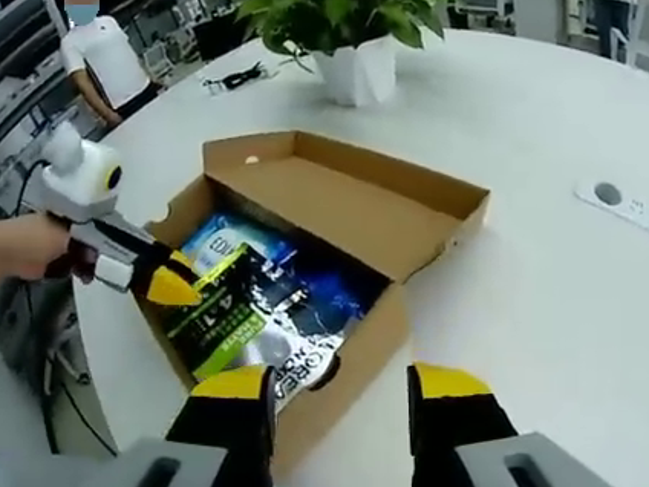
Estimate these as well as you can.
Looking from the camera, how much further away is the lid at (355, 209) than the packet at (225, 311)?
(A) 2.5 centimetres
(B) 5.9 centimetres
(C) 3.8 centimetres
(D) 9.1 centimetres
(B)
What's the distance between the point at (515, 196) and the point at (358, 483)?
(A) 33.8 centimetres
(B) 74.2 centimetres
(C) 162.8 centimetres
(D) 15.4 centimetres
(A)
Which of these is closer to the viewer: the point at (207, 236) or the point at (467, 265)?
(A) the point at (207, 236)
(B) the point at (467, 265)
(B)
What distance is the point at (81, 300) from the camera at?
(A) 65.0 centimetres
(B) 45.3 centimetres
(B)
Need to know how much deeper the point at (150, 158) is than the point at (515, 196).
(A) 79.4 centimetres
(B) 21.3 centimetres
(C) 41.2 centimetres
(C)
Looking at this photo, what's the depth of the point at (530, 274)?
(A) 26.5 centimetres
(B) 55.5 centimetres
(A)
